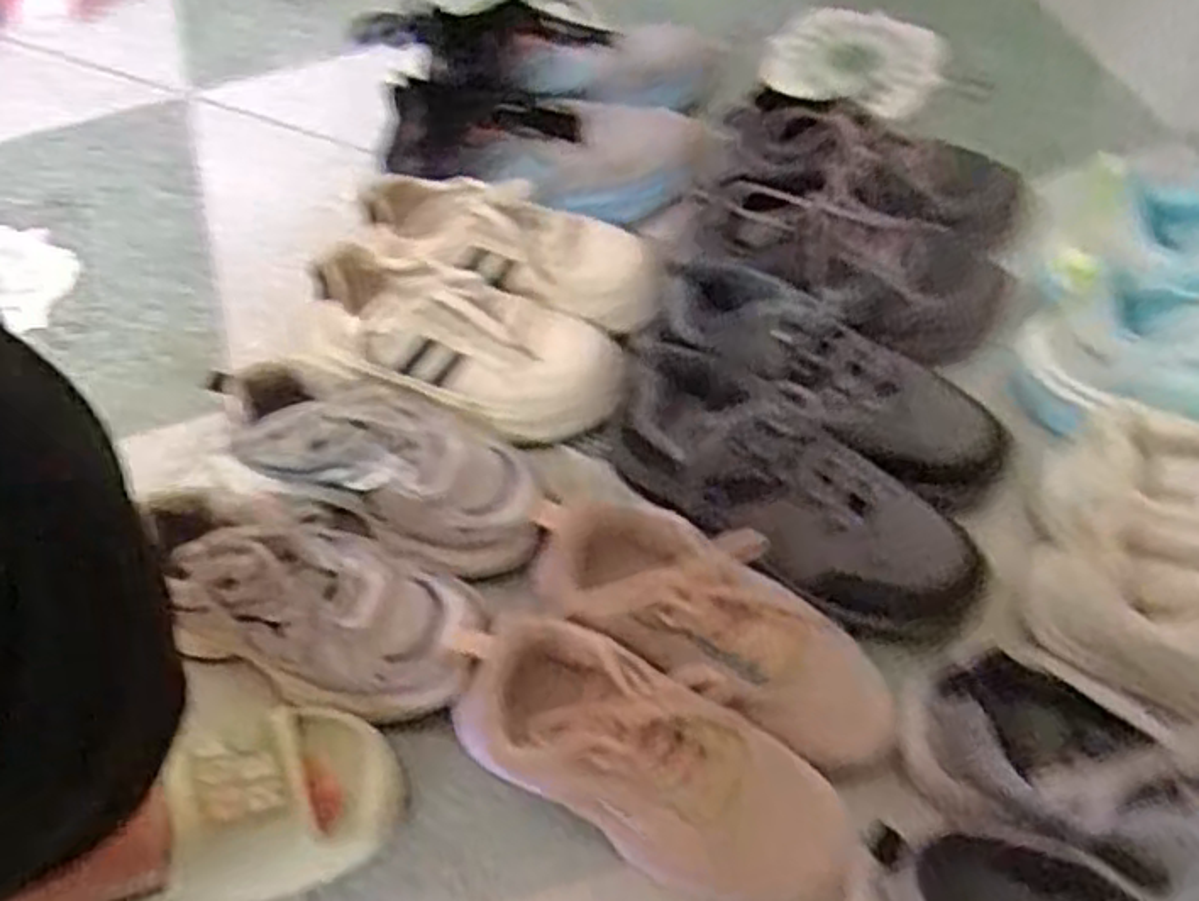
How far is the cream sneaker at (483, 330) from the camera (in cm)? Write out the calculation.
Edges: (312, 278), (621, 395)
True size across the line of sight ≈ 24.3 cm
Size in pixels = √((621 - 312)² + (395 - 278)²) = 330 px
Focal length ≈ 1020 px
Distance = focal length · true size / size in pixels = 1020 · 24.3 / 330 = 75.1 cm
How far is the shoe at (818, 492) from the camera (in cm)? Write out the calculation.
Edges: (627, 390), (969, 611)
True size across the line of sight ≈ 26.7 cm
Size in pixels = √((969 - 627)² + (611 - 390)²) = 407 px
Distance = focal length · true size / size in pixels = 1020 · 26.7 / 407 = 66.9 cm
